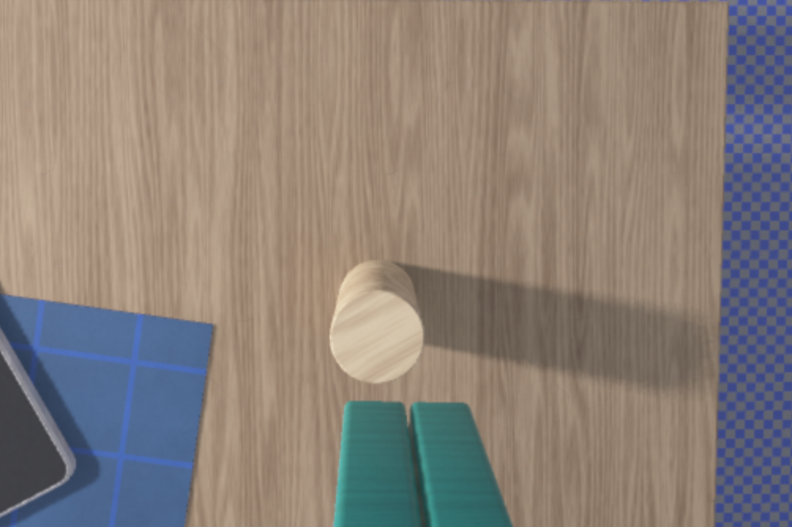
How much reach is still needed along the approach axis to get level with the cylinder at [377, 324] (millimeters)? 151 millimeters or so.
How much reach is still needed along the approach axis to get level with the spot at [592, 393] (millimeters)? 223 millimeters or so.
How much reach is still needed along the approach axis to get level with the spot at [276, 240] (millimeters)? 227 millimeters or so.
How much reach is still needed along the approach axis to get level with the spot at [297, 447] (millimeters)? 225 millimeters or so.
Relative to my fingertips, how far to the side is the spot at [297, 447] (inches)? Just about 1.9 inches left.
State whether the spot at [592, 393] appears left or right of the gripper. Should be right.
